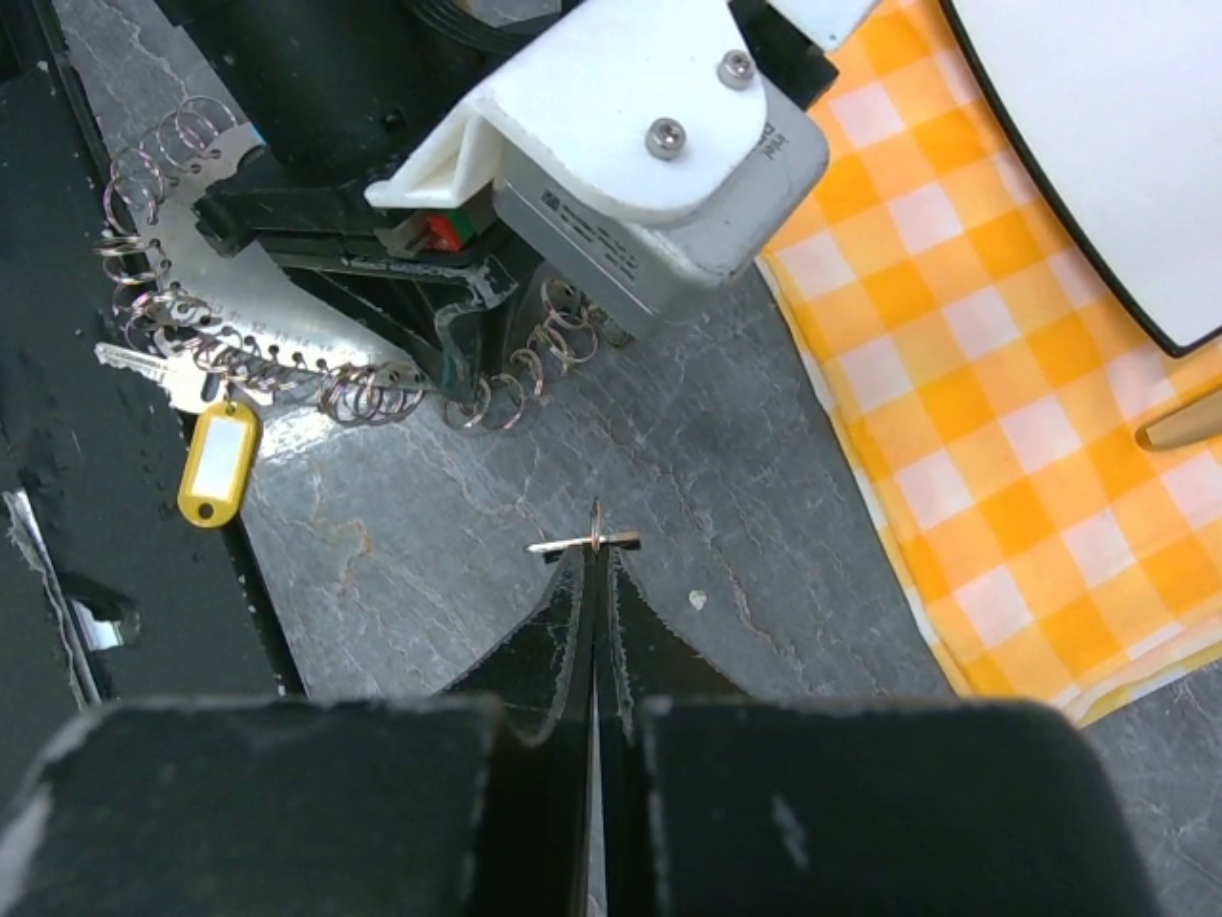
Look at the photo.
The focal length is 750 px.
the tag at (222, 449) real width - 0.024 m
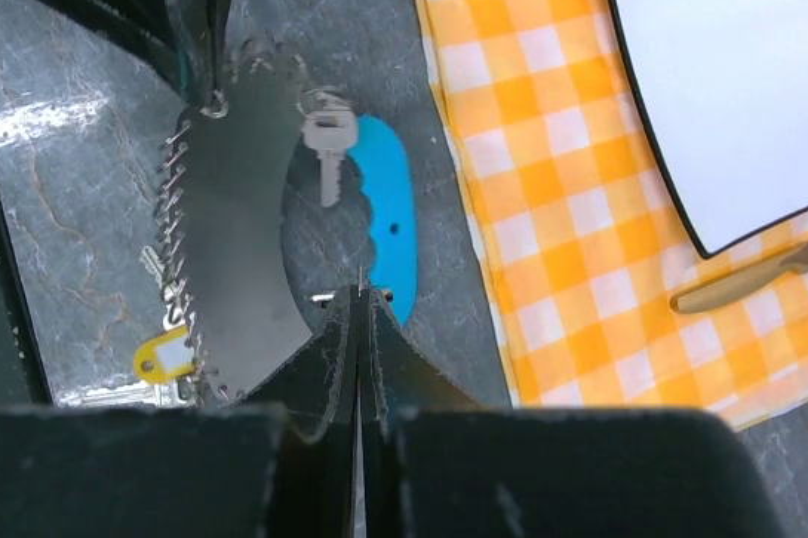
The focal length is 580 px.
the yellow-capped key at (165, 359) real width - 0.028 m
